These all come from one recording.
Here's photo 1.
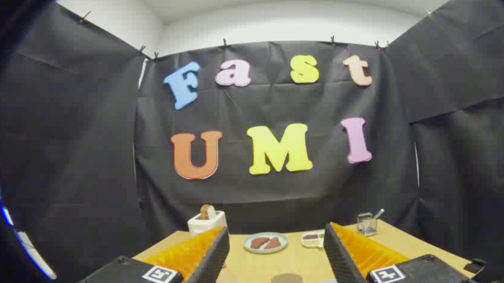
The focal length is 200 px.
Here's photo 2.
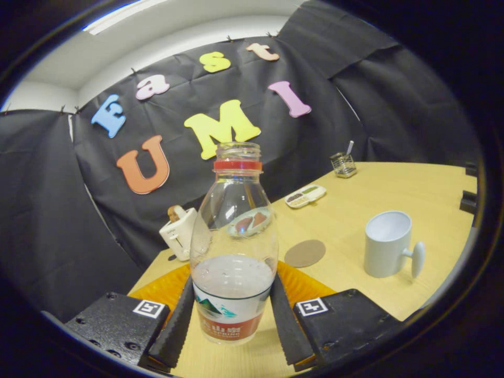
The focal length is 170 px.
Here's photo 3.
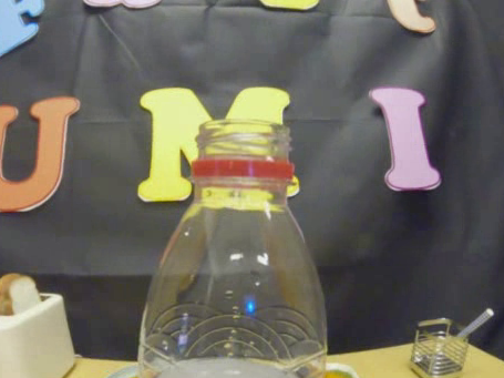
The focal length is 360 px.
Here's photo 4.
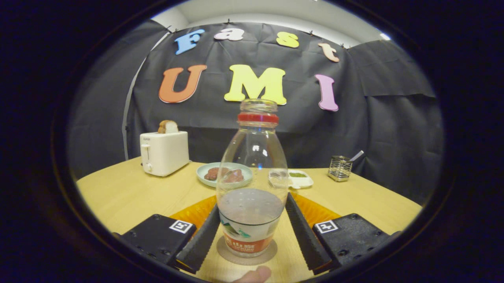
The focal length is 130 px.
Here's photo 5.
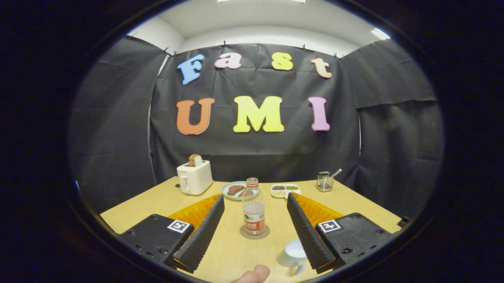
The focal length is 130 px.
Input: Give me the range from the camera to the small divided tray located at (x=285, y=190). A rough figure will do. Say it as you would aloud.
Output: twenty-five inches
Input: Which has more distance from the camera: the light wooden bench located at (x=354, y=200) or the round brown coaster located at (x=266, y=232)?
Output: the light wooden bench
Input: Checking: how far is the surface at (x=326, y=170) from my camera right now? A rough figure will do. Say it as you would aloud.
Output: thirty-five inches
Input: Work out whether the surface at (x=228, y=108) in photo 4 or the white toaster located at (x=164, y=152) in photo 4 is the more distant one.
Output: the surface at (x=228, y=108) in photo 4
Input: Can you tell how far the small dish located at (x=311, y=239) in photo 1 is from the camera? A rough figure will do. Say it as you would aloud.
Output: twenty-nine inches
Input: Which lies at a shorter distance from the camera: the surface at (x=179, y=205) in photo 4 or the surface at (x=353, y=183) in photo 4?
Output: the surface at (x=179, y=205) in photo 4
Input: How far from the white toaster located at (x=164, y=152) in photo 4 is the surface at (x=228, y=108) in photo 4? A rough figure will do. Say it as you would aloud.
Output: sixteen inches
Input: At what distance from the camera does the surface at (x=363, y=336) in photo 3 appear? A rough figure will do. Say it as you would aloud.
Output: thirty inches
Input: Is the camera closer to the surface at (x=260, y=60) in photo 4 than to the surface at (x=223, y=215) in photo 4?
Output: nope
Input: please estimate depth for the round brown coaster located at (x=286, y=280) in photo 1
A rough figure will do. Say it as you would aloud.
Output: seventeen inches
